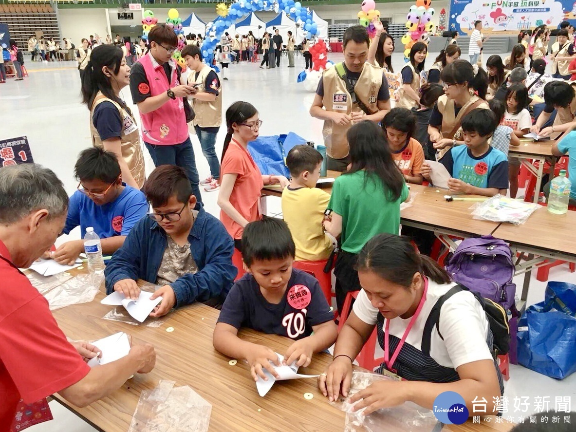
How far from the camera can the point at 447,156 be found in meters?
2.97

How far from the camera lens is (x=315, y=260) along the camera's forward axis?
2.40m

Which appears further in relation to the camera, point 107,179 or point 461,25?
point 461,25

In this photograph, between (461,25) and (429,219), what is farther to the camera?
(461,25)

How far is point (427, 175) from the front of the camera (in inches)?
118

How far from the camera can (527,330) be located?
84.9 inches

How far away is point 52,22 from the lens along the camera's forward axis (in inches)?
944

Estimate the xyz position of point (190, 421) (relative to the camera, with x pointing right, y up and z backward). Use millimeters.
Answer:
(-243, -512, -1067)

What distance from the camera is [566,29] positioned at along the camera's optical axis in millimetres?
9565

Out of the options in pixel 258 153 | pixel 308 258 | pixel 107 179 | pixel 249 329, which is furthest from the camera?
pixel 258 153

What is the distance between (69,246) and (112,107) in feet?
3.10

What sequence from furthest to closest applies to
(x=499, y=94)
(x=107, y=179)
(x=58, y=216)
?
(x=499, y=94), (x=107, y=179), (x=58, y=216)

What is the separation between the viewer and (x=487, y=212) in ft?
7.88

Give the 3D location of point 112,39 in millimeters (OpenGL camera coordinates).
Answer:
(-9996, 10052, -24357)

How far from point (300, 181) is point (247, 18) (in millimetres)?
20118

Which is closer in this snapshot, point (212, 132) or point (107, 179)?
point (107, 179)

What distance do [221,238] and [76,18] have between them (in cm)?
2823

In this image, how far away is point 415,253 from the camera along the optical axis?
124 cm

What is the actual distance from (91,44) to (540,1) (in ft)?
63.2

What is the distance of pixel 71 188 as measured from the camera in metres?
4.69

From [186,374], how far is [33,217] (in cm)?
59

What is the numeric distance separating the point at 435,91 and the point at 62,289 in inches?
153

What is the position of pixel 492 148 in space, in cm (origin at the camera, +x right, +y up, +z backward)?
(133, 44, -278)
